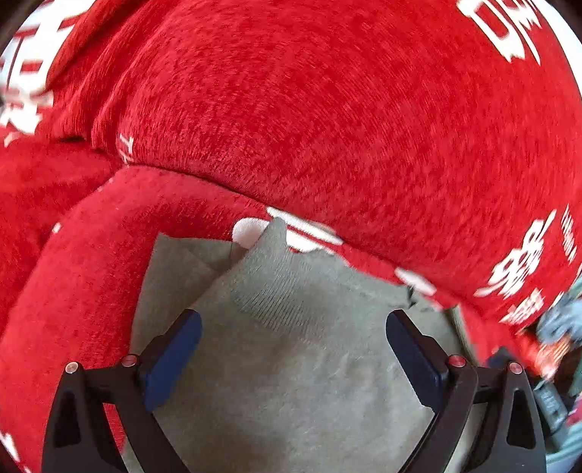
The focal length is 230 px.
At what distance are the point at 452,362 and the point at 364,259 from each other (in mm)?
221

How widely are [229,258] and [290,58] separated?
0.154m

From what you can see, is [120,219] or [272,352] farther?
[120,219]

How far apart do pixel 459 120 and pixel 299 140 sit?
0.142 metres

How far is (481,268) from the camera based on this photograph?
0.808 feet

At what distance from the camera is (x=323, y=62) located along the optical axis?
13.0cm

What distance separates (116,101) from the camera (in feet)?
0.496

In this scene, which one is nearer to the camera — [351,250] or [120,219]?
[120,219]

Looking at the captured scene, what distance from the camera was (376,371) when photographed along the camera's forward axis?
159 millimetres

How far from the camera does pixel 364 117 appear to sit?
15.1 centimetres

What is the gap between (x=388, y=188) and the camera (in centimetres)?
18.6

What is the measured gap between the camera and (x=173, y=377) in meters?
0.073

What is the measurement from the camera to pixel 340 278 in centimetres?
22.1

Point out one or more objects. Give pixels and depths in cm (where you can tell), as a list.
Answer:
- red back cushion [329,119]: 15.4 cm
- crumpled grey cloth [564,320]
- small grey-brown knitted garment [291,350]: 14.4 cm
- red sofa seat [75,274]

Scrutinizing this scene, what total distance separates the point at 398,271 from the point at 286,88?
0.261m

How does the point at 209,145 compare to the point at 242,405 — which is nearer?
the point at 242,405

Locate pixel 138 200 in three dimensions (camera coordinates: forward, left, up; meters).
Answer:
(0.185, 0.144, 0.035)

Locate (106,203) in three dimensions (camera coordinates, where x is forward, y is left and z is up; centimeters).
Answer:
(16.9, 17.4, 3.3)
